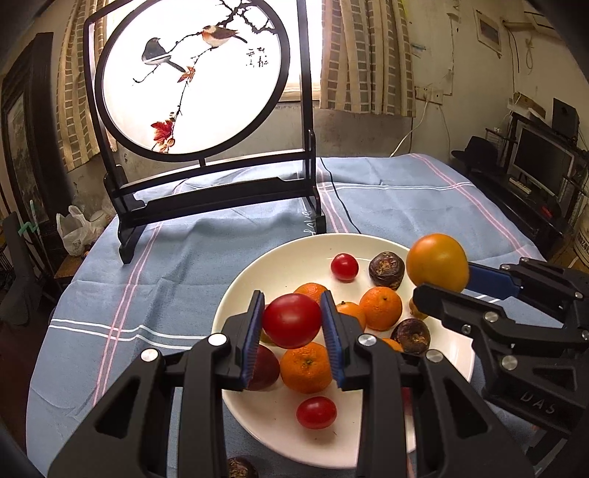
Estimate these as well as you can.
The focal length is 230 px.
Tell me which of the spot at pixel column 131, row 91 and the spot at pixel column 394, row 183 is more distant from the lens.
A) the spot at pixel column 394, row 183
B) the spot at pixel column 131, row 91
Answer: A) the spot at pixel column 394, row 183
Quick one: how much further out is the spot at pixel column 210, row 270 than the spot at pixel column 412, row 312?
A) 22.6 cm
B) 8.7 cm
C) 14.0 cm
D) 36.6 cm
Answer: B) 8.7 cm
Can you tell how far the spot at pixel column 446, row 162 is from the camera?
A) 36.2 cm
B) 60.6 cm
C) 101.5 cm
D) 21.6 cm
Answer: C) 101.5 cm
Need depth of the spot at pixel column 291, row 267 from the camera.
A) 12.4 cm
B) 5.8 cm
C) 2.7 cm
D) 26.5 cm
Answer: D) 26.5 cm
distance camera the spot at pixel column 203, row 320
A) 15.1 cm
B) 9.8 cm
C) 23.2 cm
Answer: C) 23.2 cm
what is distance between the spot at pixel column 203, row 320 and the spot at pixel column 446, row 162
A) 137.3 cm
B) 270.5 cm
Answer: A) 137.3 cm
